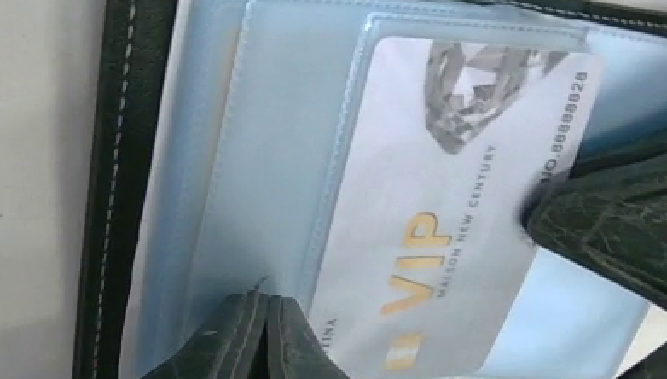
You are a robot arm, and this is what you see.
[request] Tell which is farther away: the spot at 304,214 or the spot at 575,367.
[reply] the spot at 575,367
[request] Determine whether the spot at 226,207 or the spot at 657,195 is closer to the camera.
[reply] the spot at 226,207
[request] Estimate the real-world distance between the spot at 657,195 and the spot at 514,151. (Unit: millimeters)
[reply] approx. 30mm
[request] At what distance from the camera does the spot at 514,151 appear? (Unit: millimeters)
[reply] approx. 155mm
